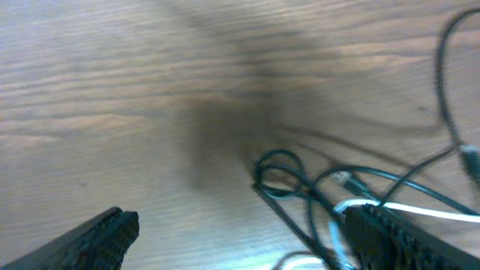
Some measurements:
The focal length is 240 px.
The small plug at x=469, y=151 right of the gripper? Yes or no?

Yes

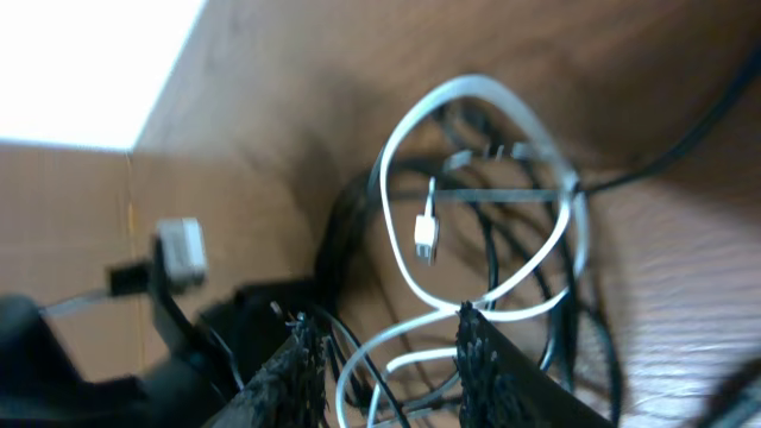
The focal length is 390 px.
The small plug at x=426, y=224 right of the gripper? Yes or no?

Yes

